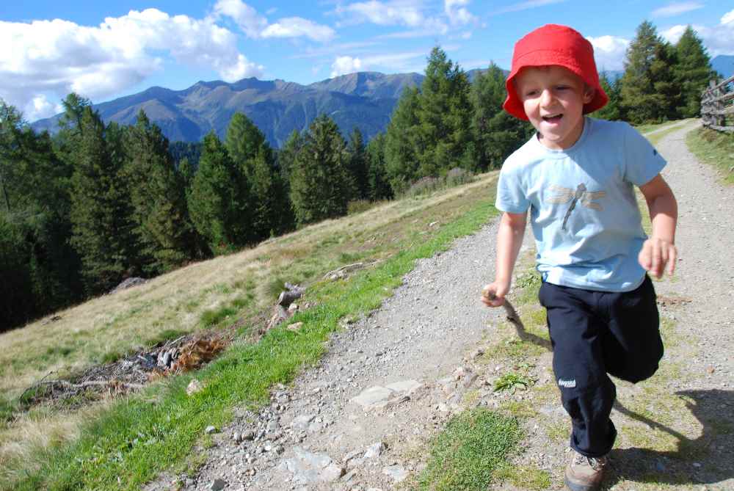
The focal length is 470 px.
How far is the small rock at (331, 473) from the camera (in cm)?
321.7
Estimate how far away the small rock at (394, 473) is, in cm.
304.7
